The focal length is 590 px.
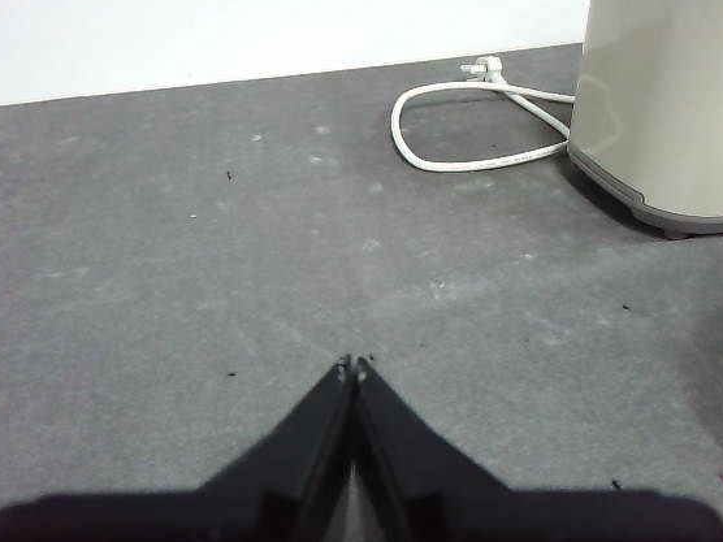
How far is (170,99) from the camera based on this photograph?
680 millimetres

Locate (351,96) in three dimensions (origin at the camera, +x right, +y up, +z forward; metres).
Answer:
(-0.011, 0.196, 0.661)

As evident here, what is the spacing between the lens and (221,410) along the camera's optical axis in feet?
0.94

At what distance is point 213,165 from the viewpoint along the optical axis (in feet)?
1.71

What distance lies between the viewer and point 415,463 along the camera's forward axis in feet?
0.28

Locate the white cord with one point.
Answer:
(472, 165)

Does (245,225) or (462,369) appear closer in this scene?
(462,369)

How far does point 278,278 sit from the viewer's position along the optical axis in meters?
0.37

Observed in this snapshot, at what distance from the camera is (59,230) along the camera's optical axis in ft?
1.44

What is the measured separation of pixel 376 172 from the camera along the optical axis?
0.50 metres

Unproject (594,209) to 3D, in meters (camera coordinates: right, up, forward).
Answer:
(0.166, 0.044, 0.423)

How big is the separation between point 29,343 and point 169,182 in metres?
0.20

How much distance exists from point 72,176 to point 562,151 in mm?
427

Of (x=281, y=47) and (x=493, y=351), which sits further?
(x=281, y=47)

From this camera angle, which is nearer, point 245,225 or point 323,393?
point 323,393

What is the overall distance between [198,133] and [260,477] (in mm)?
554

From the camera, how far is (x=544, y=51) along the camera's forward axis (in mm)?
777

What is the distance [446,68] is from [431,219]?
1.248 ft
